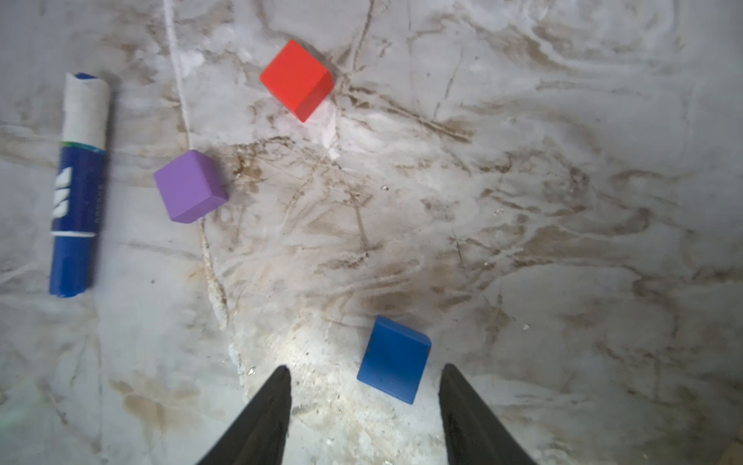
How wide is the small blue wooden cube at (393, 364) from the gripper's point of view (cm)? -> 3.0cm
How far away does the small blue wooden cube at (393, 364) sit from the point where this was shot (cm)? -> It's 13.0cm away.
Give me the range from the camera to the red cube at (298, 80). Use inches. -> I'd say 5.8in.
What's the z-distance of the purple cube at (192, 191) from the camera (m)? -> Depth: 0.149m.
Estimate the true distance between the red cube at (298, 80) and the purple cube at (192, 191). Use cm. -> Roughly 8.5cm in a straight line.
